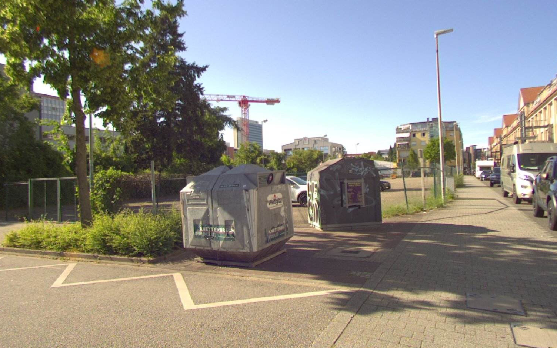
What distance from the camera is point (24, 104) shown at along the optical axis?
88.2 feet

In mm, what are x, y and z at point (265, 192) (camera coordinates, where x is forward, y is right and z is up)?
(6034, -223, -291)

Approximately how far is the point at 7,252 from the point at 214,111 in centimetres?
5430

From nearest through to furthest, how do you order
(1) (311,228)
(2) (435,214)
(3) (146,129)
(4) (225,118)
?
(1) (311,228)
(2) (435,214)
(3) (146,129)
(4) (225,118)

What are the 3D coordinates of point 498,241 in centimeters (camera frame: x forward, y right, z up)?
(759, 428, -128)

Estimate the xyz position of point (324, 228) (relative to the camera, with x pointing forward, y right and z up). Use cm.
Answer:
(926, 113, -131)

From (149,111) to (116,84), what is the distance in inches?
89.9

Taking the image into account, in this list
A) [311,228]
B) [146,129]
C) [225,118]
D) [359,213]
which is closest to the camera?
[359,213]

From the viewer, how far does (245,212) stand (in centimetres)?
570

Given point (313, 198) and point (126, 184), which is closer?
point (313, 198)

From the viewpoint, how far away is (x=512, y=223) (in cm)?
992

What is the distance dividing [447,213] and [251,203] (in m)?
8.92

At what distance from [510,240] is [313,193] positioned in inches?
173

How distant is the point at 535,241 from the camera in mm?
7544

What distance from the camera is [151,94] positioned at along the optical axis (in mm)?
9857

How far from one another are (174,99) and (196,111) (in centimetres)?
3343

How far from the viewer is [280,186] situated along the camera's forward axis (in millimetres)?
6497

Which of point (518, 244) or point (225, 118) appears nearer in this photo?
point (518, 244)

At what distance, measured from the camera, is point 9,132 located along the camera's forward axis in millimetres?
25822

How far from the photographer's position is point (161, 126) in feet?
132

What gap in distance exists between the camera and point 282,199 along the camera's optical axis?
21.3 feet

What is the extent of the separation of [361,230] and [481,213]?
530 cm

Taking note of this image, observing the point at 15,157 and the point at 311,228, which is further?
the point at 15,157
